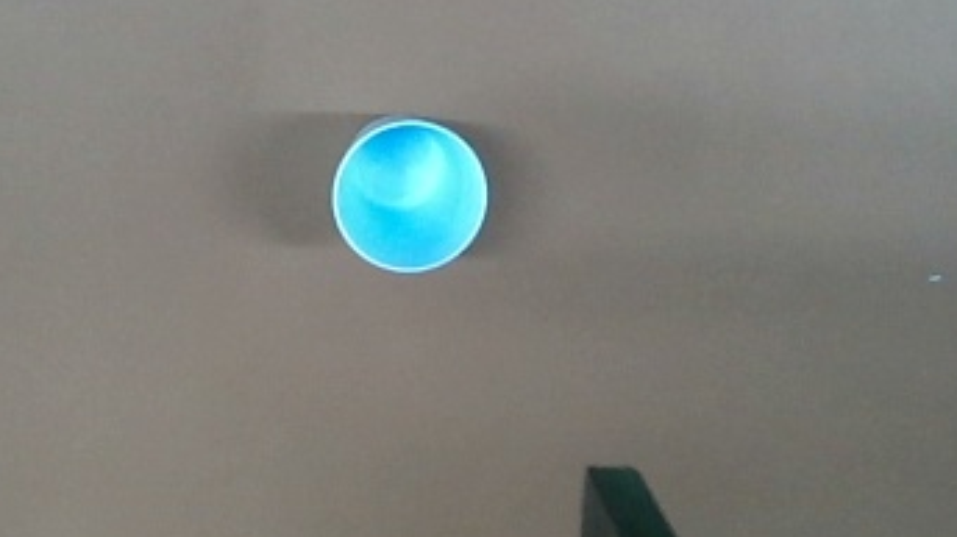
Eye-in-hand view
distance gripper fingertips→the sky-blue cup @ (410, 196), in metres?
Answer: It's 0.450 m.
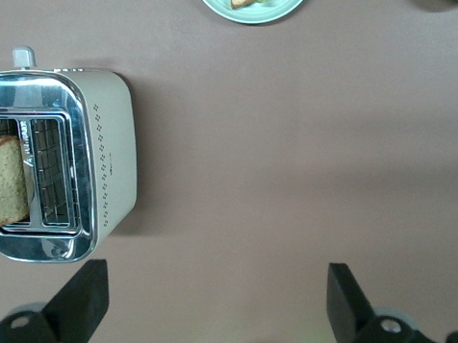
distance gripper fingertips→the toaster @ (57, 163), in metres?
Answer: It's 0.379 m.
